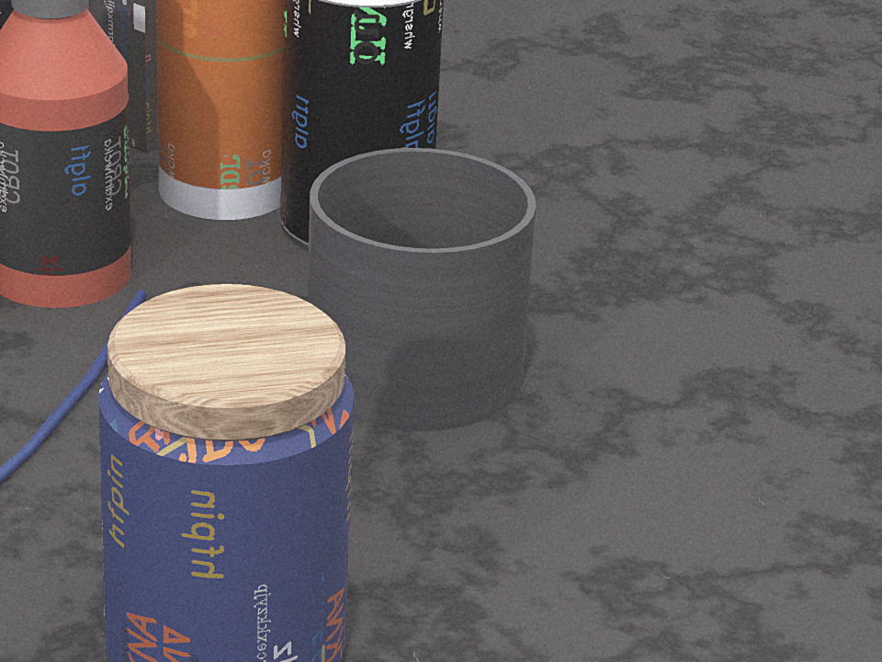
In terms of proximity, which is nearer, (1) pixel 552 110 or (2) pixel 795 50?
(1) pixel 552 110

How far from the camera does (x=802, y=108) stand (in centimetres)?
119.8

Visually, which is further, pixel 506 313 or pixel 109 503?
pixel 506 313

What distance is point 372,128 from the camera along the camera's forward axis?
1.011 m

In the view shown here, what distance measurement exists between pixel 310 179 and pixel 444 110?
163mm

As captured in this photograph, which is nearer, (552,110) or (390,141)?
(390,141)

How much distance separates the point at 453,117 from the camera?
117.1 centimetres

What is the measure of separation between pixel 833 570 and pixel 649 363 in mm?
148

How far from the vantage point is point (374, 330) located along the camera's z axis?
91.2 cm

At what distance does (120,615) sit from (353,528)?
12.4 centimetres

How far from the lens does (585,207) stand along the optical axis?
1.097m

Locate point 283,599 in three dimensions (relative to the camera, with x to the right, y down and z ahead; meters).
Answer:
(-0.049, 0.083, 0.757)

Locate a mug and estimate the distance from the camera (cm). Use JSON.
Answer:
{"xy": [424, 302], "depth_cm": 90.2}

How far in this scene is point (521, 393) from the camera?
0.958m

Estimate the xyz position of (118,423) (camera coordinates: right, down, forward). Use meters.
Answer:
(-0.097, 0.028, 0.739)

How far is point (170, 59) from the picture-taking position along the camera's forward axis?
1.042 m

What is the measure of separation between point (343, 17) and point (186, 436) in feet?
1.006

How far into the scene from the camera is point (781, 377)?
978 mm
